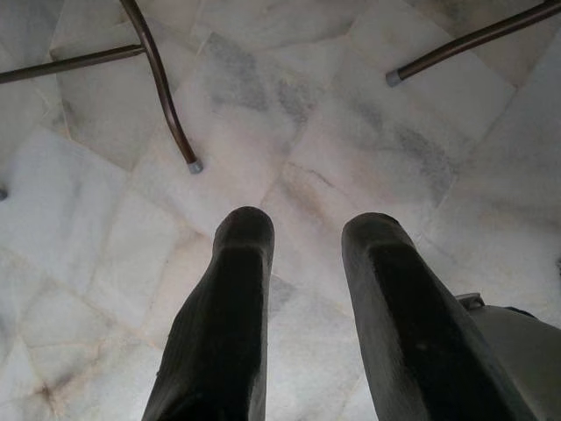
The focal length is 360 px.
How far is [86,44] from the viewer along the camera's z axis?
71.9cm

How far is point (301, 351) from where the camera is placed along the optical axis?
611 mm

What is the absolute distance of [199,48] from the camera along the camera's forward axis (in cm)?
66.0

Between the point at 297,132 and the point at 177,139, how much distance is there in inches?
8.05

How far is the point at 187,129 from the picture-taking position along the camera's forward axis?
659mm

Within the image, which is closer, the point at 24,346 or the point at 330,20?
the point at 330,20

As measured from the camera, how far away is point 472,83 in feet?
1.927

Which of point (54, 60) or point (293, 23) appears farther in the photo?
point (54, 60)

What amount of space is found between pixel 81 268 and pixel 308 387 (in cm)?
47.8

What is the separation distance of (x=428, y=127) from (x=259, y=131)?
0.287m

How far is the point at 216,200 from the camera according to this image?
0.646m

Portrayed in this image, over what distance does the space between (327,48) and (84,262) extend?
0.603 metres

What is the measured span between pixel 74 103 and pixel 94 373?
20.74 inches

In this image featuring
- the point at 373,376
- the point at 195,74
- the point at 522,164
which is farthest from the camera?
the point at 195,74

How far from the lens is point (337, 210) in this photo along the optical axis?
615mm

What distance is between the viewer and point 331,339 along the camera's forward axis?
0.604 meters

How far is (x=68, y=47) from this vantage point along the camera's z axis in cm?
73.0

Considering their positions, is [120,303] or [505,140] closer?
[505,140]

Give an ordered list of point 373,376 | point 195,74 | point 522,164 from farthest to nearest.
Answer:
point 195,74 → point 522,164 → point 373,376

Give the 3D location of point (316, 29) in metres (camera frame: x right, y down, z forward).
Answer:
(0.060, -0.317, 0.627)

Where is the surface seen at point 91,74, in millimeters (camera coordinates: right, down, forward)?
(-381, -268, 709)

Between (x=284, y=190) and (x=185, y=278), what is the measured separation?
0.241 metres

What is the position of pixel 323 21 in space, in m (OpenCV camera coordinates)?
(0.072, -0.330, 0.626)
